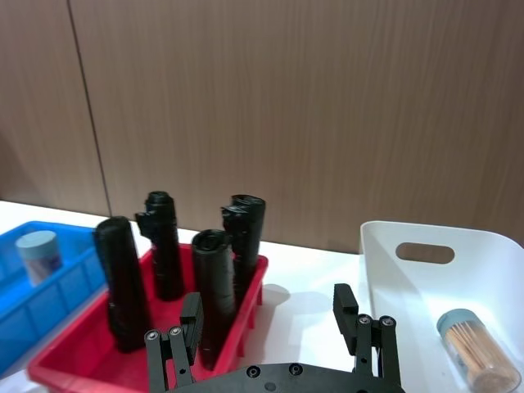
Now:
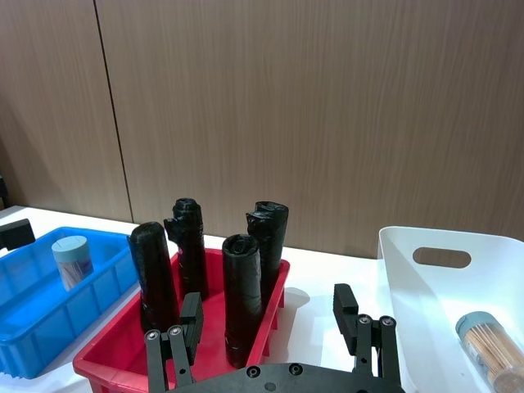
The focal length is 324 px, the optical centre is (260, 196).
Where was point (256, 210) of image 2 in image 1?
[232, 203]
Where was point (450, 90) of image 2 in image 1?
[436, 80]
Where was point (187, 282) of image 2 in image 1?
[160, 279]
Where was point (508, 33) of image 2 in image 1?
[494, 21]
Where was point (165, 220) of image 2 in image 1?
[136, 214]
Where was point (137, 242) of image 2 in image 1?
[101, 238]
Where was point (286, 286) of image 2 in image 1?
[265, 282]
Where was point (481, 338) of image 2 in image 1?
[461, 337]
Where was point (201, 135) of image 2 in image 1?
[180, 126]
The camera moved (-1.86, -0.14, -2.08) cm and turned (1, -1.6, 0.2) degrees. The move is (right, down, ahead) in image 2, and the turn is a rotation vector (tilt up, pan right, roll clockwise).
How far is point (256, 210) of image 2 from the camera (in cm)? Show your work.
In image 1: (232, 203)
Lens distortion: small
Corrected for the turn = (232, 203) rotated by (-1, 1.6, -0.2) degrees = (241, 209)
Parallax in x = 241 - 256 = -15 px
Pixels from centre = 241 - 260 = -19 px
Depth = (focal length * move right - pixels from centre * move ahead) / parallax = (324 * (-1.86) - (-19) * (-2.08)) / (-15) = (-602.64 - 39.52) / (-15) = -642.16 / (-15) = 42.8 cm
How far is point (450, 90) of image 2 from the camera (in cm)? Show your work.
In image 1: (436, 80)
Lens distortion: small
Corrected for the turn = (436, 80) rotated by (-1, 1.6, -0.2) degrees = (446, 84)
Parallax in y = 84 - 90 = -6 px, too small to triangulate
Estimated depth: about 46.3 cm
